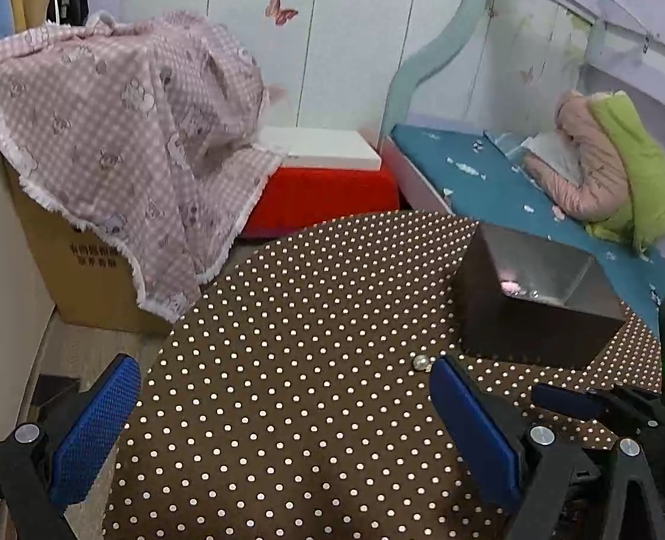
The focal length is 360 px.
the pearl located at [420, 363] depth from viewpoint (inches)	9.8
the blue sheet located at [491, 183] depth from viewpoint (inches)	48.6
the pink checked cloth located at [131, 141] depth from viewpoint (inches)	23.6
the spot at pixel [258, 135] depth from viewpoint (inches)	47.2
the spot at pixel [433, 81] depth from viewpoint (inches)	55.0
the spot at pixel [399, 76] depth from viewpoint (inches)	53.2
